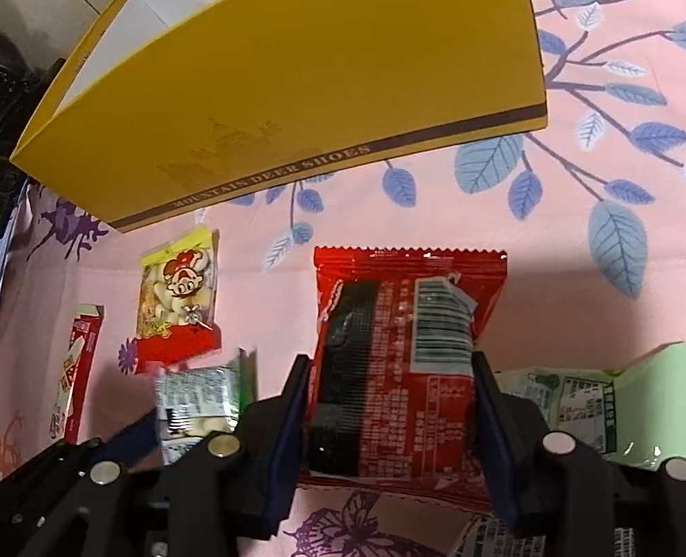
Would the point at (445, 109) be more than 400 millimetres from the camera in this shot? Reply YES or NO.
NO

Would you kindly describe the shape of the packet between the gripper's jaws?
The packet is roughly rectangular.

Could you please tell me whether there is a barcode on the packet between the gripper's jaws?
Yes, there is a barcode on that packet.

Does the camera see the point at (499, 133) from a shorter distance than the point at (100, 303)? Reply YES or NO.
YES

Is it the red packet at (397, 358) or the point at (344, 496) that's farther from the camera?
the point at (344, 496)

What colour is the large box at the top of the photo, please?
The large box is mustard yellow with a dark brown stripe.

